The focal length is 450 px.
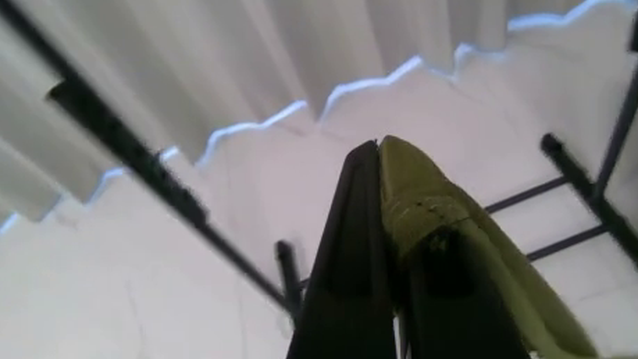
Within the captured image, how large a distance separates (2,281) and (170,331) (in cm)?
63.3

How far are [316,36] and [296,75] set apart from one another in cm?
12.0

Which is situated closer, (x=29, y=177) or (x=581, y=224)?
(x=581, y=224)

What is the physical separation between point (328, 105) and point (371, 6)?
1.073 ft

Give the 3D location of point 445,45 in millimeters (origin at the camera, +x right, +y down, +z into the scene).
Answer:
(362, -383, 1255)

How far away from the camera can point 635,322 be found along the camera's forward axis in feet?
2.722

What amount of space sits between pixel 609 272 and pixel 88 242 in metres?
1.369

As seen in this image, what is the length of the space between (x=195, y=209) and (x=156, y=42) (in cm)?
68.8

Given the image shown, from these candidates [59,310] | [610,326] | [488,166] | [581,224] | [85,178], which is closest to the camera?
[610,326]

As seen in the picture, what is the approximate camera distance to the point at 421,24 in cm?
125.1

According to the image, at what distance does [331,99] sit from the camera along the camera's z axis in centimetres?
139.0

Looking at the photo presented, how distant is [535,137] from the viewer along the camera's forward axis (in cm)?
112.1

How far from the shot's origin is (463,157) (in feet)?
3.774

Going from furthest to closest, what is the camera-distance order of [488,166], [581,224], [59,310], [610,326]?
[59,310] → [488,166] → [581,224] → [610,326]

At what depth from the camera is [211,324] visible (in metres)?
1.108

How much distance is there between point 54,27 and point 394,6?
84.1cm

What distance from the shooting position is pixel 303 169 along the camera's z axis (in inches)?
50.72

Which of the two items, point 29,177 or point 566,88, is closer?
point 566,88

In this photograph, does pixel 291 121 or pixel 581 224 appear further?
pixel 291 121

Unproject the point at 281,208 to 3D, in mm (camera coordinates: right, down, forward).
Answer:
(-100, 77, 1236)

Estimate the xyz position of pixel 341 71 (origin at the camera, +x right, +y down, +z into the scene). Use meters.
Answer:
(0.069, -0.328, 1.357)

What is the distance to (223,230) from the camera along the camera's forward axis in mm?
1254

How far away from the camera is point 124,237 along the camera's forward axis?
4.408 feet
